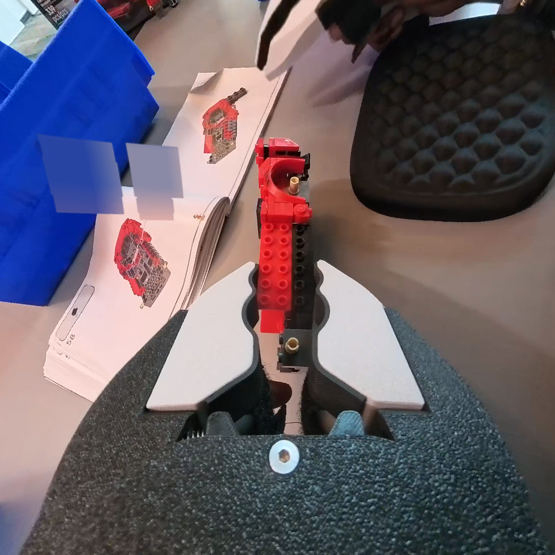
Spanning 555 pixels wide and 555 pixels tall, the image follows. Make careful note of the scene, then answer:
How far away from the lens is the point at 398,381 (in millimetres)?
66

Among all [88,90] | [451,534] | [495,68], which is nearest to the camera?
[451,534]

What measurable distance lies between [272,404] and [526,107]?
250 mm

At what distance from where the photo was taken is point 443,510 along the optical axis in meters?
0.041

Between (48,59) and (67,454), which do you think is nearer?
(67,454)

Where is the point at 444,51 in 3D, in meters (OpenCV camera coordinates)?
(0.131, -0.176, 0.196)

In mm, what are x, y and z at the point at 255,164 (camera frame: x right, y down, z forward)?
(-20, -108, 245)

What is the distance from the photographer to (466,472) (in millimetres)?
48

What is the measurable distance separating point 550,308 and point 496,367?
4.4 centimetres

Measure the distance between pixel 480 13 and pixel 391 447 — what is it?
35.8cm

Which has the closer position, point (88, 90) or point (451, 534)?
point (451, 534)

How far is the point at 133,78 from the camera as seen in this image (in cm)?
28.2

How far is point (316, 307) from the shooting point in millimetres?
103

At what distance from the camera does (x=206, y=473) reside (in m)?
0.047

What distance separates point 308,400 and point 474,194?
0.538ft

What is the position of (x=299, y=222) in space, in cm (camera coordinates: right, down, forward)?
(1.3, -2.9, 13.4)

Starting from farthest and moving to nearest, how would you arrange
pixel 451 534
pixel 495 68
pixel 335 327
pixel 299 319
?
pixel 495 68 > pixel 299 319 > pixel 335 327 > pixel 451 534

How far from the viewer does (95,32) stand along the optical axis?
240 millimetres

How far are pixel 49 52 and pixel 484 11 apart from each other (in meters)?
0.375

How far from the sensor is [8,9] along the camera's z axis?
3.229 meters

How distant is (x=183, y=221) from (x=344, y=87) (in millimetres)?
199

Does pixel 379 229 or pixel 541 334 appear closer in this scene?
pixel 541 334

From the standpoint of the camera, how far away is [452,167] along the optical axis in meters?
0.161
